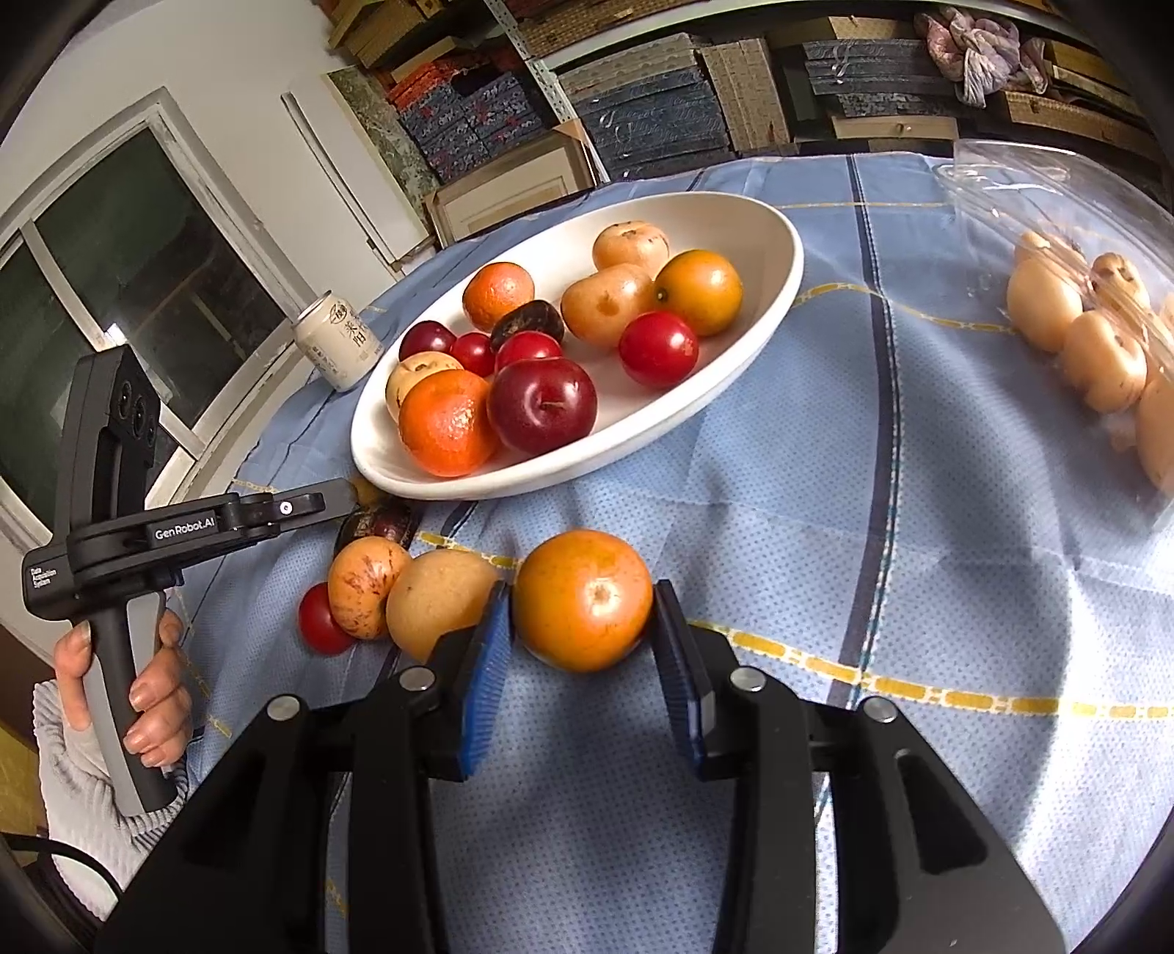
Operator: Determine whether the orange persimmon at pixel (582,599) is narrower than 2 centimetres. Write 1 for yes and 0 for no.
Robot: 0
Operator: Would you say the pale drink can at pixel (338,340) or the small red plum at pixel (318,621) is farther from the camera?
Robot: pale drink can
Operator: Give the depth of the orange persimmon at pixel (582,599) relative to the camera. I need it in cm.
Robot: 10.6
